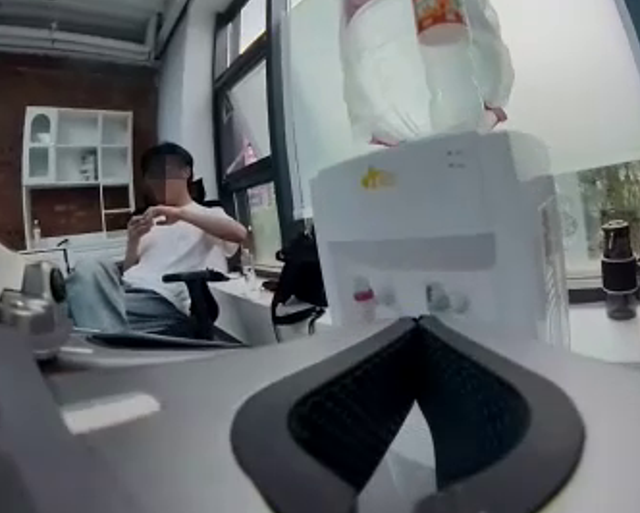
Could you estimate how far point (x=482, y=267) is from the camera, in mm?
261mm.

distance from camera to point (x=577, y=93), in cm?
48.4cm.

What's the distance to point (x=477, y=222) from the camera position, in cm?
23.6cm.

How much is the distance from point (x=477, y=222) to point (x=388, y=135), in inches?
7.7in.

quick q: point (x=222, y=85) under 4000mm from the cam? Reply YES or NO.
YES.

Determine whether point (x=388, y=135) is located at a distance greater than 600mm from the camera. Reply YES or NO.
NO.

